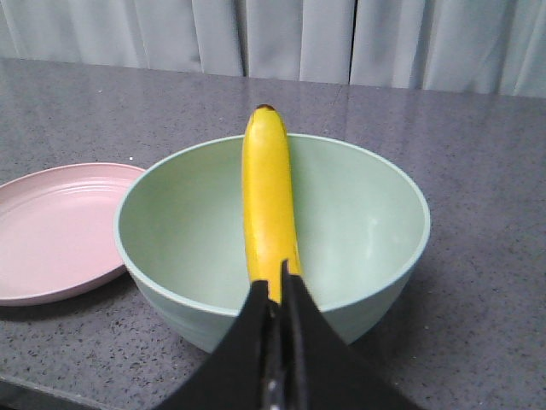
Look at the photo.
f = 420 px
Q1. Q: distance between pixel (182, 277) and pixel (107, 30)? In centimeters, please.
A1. 70.1 centimeters

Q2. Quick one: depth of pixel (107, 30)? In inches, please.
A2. 33.0 inches

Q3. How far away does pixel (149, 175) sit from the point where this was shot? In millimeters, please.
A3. 311 millimeters

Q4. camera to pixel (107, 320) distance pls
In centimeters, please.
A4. 32.0 centimeters

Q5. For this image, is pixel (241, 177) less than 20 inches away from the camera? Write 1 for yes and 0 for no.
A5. 1

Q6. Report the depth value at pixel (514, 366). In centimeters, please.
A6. 28.3 centimeters

